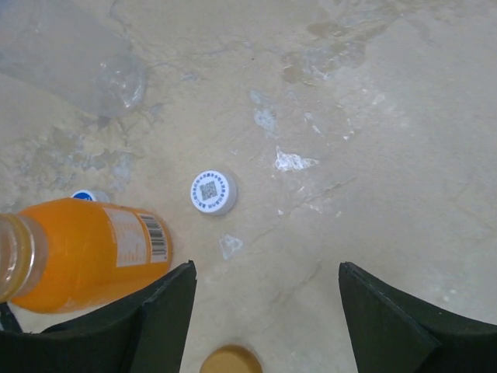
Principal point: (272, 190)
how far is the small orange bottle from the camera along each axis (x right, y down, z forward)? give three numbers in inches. (-4.0, 1.3, 6.4)
